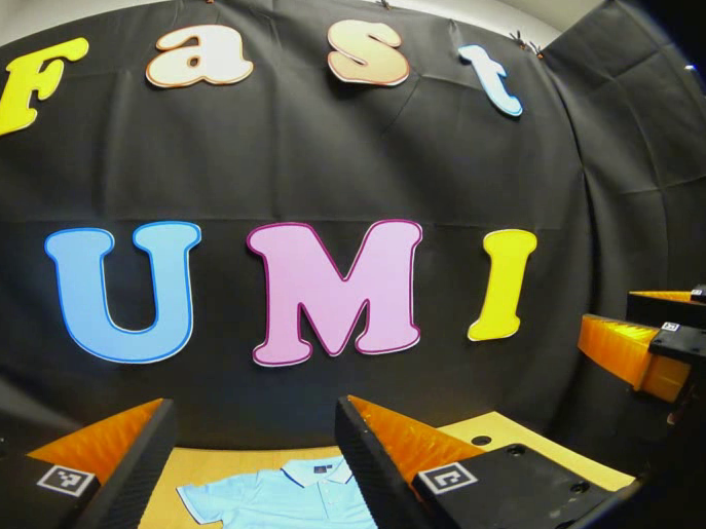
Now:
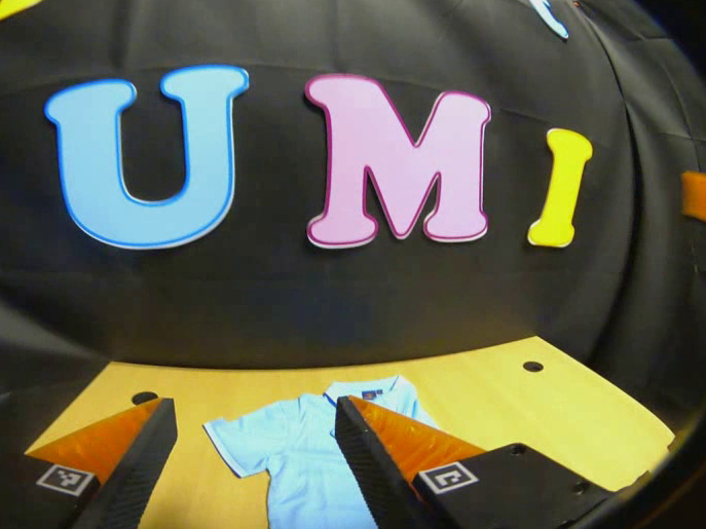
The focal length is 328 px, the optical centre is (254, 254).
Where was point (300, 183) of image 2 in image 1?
[246, 315]
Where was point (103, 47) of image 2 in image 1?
[86, 191]
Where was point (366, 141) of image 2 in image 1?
[299, 281]
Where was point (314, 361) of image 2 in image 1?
[270, 445]
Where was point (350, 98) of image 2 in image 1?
[285, 246]
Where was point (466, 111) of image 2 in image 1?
[395, 239]
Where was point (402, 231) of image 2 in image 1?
[334, 350]
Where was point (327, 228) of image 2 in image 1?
[268, 352]
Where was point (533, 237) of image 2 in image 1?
[473, 335]
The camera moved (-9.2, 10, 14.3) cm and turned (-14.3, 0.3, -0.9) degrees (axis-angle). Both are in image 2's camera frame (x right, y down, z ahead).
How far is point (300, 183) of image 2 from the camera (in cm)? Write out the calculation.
In image 1: (246, 315)
Lens distortion: too large to triangulate
Depth by eye ≈ 48.6 cm
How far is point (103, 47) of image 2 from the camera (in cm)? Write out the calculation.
In image 1: (86, 191)
Lens distortion: too large to triangulate
Depth by eye ≈ 40.2 cm
